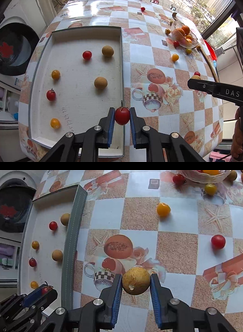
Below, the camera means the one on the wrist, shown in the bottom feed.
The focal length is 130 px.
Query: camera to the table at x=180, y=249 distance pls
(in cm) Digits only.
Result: 18.5
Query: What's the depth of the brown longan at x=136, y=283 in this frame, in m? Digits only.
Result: 0.100
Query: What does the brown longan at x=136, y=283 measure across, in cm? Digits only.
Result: 2.4
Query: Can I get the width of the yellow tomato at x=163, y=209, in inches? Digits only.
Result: 0.8
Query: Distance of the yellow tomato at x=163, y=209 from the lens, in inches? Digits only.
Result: 7.3
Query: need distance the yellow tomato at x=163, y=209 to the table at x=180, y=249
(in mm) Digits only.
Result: 67
